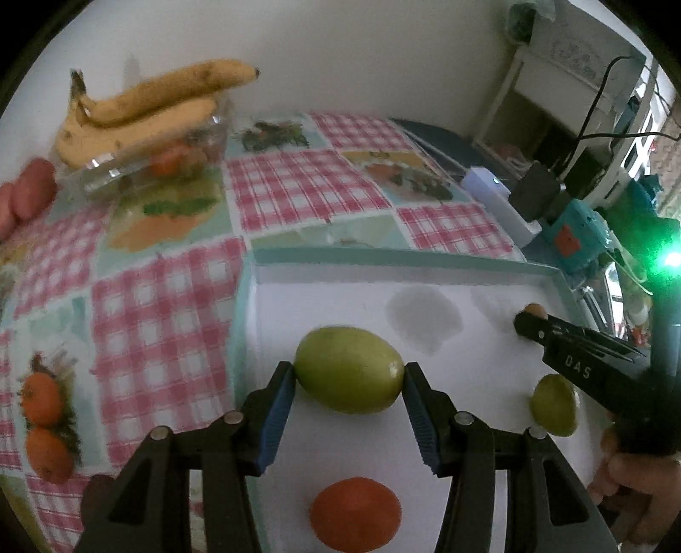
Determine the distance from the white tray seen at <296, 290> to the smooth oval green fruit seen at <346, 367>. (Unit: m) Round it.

0.07 m

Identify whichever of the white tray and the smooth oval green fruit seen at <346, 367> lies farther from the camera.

The white tray

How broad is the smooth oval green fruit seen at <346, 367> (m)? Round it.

0.05 m

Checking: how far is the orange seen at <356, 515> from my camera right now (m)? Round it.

0.08 m

